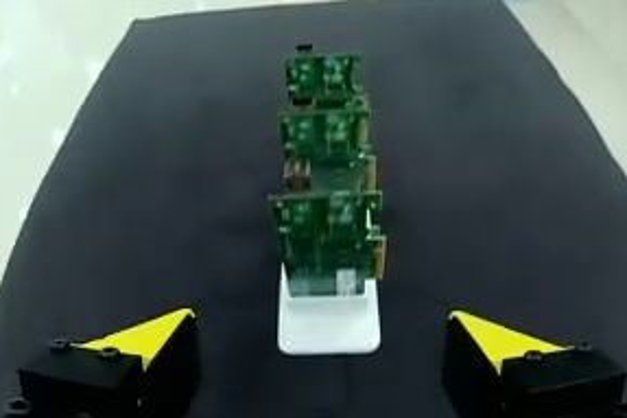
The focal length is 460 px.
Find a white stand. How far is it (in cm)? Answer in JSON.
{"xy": [313, 324], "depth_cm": 35.1}
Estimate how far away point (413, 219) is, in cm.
43.3
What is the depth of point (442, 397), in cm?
30.1
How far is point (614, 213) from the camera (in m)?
0.419
